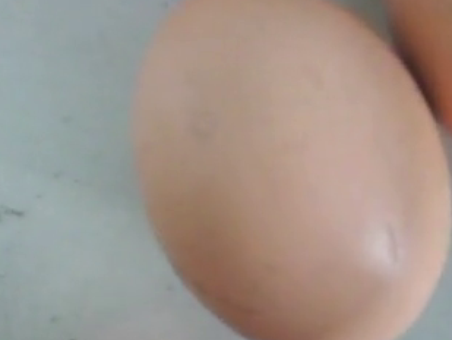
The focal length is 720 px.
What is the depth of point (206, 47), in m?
0.097
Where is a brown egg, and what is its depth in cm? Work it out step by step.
Location: (294, 169)
Opposite edges: (157, 232), (424, 106)
Apparent size = sqrt((424 - 157)^2 + (232 - 106)^2) = 295 px
Real size: about 4.0 cm
Distance = focal length * real size / apparent size = 720 * 4.0 / 295 = 9.8 cm
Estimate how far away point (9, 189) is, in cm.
14.3
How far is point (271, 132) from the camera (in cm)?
9.4
